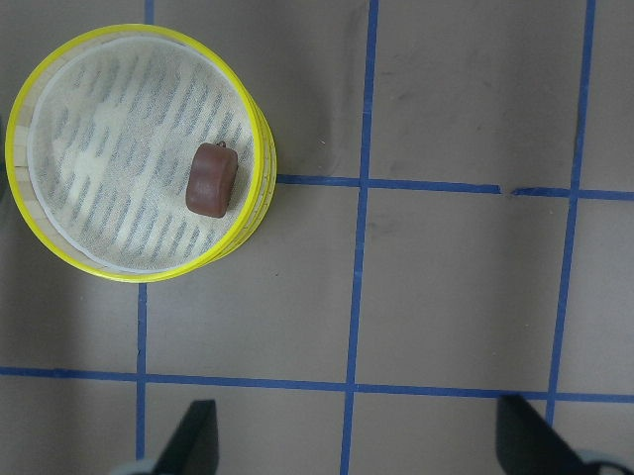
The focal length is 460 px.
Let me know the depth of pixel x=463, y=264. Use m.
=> 0.522
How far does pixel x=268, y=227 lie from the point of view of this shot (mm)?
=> 517
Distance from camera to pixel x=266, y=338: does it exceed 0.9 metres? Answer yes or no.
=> no
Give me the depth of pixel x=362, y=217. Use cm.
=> 51.6
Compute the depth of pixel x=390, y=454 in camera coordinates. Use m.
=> 0.546
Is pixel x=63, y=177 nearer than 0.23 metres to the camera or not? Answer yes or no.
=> no
